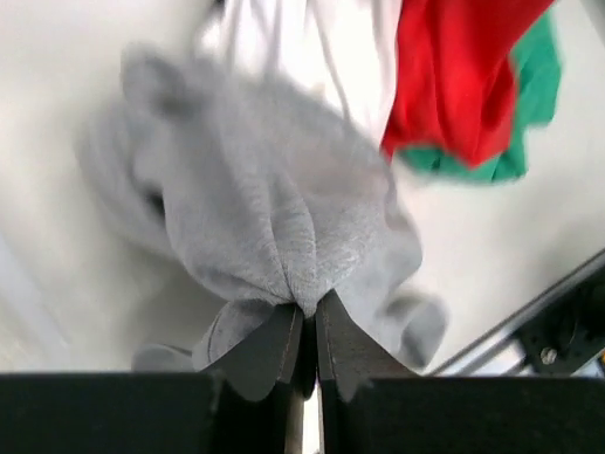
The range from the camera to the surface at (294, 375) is 3.3 inches.
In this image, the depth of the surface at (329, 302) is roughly 4.8 inches.
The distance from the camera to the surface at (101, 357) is 14.0 inches.
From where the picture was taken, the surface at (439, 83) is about 14.1 inches away.
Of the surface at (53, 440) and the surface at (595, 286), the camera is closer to the surface at (53, 440).
